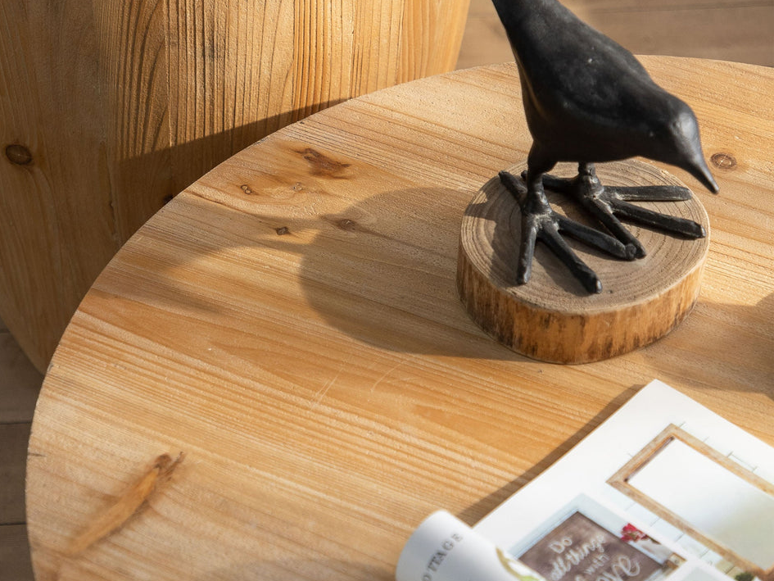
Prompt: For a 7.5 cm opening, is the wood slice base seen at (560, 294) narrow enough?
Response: no

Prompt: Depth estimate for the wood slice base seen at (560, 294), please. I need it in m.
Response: 0.798 m

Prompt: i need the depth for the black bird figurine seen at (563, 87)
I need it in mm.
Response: 764 mm

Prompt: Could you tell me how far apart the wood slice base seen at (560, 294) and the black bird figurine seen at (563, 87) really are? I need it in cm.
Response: 9.9 cm

